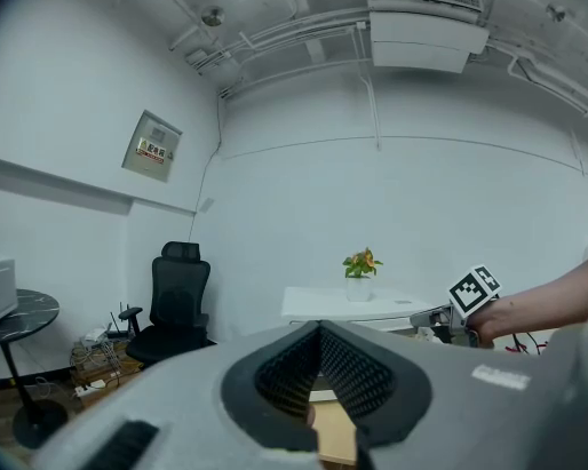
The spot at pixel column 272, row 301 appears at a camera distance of 1.404 m.
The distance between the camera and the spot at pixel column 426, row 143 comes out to 1.032 m.
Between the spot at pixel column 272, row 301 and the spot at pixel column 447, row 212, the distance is 1.532 m.
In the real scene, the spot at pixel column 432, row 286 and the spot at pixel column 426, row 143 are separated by 1.100 m, point to point.
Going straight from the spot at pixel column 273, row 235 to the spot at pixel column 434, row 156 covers 1.442 m.
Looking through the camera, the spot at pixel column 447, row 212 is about 0.942 m away.
